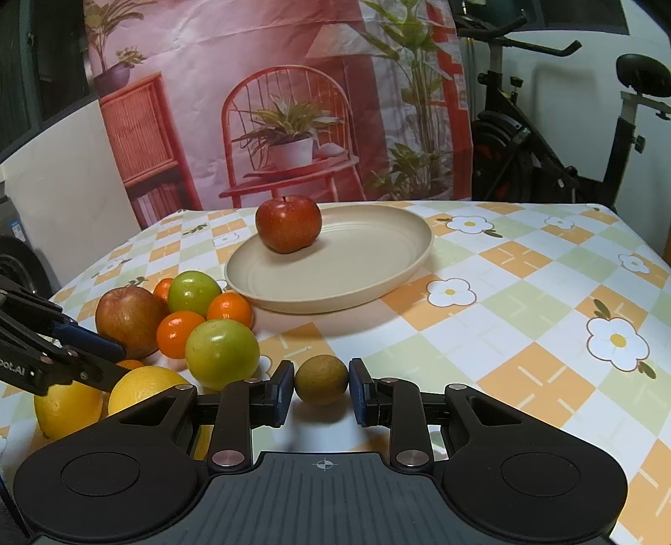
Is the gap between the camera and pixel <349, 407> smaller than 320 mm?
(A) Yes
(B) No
(A) Yes

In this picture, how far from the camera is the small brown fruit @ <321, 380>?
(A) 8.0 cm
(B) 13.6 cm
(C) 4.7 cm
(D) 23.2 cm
(B) 13.6 cm

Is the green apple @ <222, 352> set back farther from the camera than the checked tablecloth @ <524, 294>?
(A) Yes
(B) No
(B) No

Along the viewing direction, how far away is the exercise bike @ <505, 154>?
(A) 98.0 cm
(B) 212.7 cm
(A) 98.0 cm

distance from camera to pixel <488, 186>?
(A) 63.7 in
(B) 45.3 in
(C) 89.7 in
(B) 45.3 in

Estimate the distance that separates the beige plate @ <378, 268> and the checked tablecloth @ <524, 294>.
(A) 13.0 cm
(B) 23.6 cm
(A) 13.0 cm

